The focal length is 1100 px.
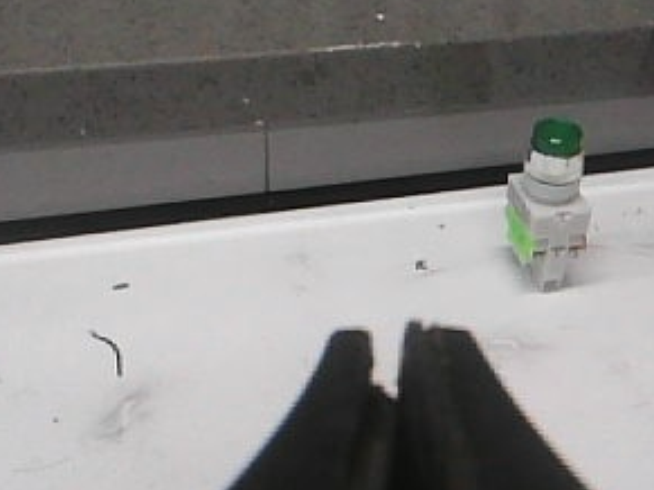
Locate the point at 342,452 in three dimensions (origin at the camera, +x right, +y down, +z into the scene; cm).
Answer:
(0.1, 1.7, 9.4)

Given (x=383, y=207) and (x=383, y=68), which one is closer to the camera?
(x=383, y=68)

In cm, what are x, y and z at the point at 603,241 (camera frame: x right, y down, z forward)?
(14.3, -0.2, 56.5)

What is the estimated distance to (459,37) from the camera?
54.4 cm

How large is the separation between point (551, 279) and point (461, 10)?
150mm

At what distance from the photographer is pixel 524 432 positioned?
0.096m

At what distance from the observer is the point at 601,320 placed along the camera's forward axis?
0.516 m

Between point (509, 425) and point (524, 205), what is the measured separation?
0.421 m

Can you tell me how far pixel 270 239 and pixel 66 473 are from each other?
0.548 feet

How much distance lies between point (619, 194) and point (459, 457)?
21.00 inches

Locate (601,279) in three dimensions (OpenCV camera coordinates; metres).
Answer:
(0.136, 0.017, 0.540)

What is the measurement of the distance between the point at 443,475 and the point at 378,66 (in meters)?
0.462

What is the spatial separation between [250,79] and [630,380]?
225 mm

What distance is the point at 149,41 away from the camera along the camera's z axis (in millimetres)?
533

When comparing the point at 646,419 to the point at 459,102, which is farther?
the point at 459,102

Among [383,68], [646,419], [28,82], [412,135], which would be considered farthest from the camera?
[412,135]

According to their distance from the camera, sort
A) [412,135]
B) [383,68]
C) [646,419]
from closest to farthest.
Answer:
[646,419]
[383,68]
[412,135]

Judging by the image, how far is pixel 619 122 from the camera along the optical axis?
60.5cm

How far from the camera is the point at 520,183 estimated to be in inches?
20.36

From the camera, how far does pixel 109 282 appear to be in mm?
539

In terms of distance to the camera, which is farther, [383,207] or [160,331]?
[383,207]

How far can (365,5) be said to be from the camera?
570mm

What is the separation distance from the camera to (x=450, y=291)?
1.752 feet
